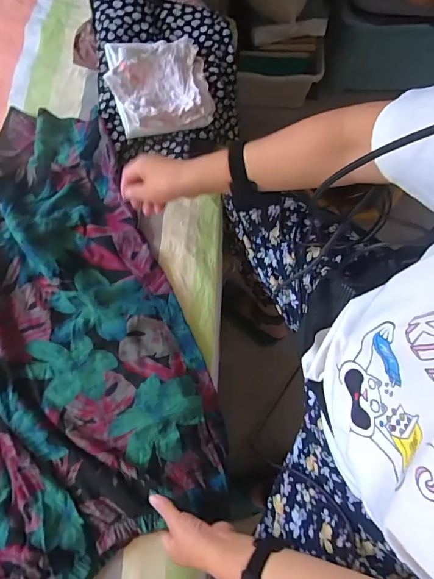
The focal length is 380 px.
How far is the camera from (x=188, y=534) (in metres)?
0.481

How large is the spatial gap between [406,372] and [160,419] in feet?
1.267

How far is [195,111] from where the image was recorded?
0.644m

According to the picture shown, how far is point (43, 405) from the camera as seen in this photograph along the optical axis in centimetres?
59.3

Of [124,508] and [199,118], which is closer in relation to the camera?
[124,508]

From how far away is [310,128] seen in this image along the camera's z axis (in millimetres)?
425

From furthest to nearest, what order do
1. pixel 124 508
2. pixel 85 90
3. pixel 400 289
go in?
pixel 85 90, pixel 124 508, pixel 400 289

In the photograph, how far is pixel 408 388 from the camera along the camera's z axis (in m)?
0.324

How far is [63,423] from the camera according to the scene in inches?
23.08

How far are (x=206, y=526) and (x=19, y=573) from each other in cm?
29.0

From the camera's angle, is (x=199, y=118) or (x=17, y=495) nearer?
(x=17, y=495)

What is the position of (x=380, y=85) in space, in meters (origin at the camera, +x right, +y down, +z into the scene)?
(0.556, -0.693, 1.304)

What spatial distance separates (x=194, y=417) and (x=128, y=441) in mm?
105

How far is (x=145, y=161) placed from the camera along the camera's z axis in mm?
550

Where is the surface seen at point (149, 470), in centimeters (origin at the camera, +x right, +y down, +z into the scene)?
(-10.2, 27.3, 57.9)

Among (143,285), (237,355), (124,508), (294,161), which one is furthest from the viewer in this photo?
(237,355)

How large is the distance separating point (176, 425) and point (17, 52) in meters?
0.773

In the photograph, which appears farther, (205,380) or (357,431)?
(205,380)

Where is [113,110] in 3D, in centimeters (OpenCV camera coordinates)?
(-17.8, -30.9, 66.2)

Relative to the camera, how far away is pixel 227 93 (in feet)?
2.325

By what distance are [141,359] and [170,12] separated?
2.083 ft

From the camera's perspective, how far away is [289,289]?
0.638 meters

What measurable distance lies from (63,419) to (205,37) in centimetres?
71.4
